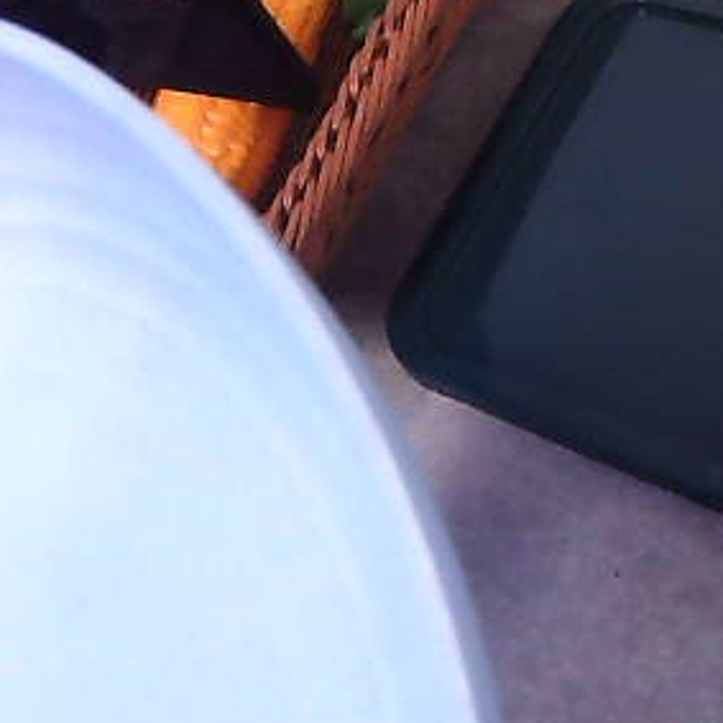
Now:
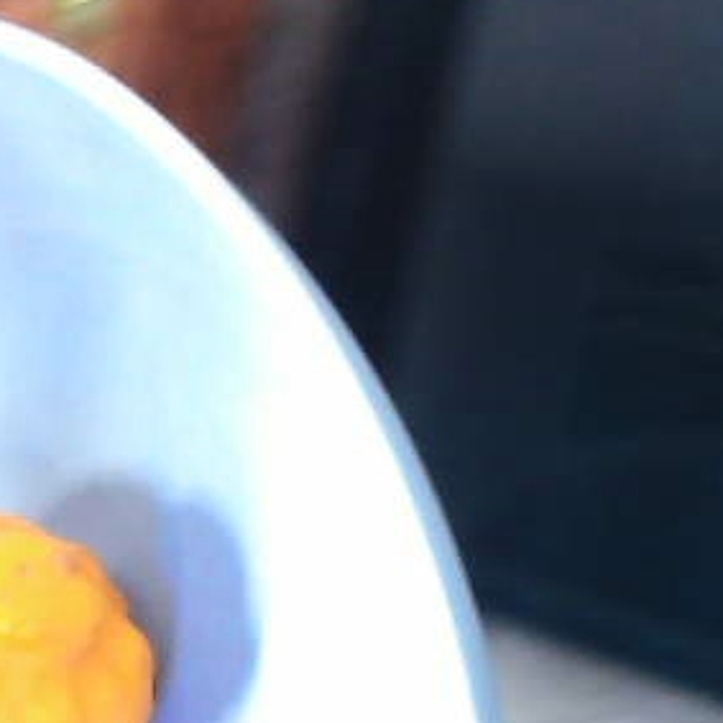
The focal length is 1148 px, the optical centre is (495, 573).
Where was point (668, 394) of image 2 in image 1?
out of view
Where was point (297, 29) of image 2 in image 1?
[528, 46]
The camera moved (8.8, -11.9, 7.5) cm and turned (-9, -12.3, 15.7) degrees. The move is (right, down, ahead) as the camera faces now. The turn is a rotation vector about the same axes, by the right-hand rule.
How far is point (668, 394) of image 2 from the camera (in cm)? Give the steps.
In image 1: out of view, so can't triangulate
Estimated depth ~ 23.4 cm
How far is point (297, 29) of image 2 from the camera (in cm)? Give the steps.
In image 1: (528, 46)
Lens distortion: small
Corrected for the turn = (528, 46) rotated by (9, 12.3, -15.7) degrees = (603, -224)
Disparity in x = 603 - 297 = 306 px
Pixels from centre = 603 - 495 = 108 px
Depth = (focal length * move right - pixels from centre * move ahead) / disparity = (1148 * 8.8 - 108 * 7.5) / 306 = (10102.4 - 810) / 306 = 9292.4 / 306 = 30.4 cm
